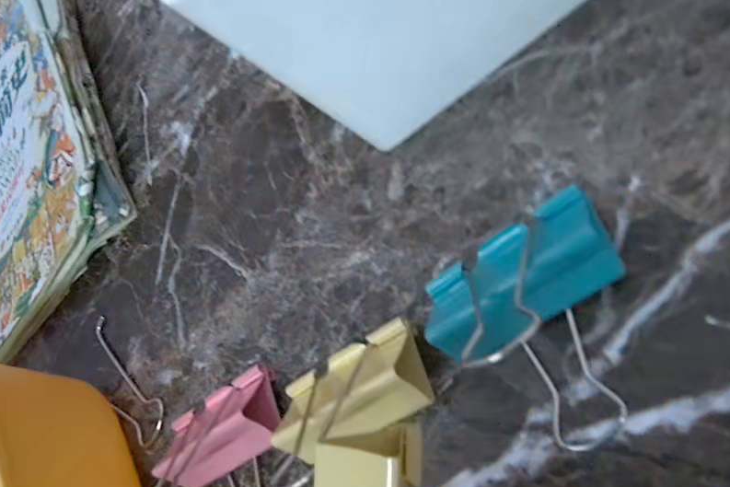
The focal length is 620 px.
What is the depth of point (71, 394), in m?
0.256
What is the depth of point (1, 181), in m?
0.369
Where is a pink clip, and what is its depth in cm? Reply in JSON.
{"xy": [217, 443], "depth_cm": 21.6}
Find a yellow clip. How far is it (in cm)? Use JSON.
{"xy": [371, 393], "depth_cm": 17.9}
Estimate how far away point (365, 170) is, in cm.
21.6
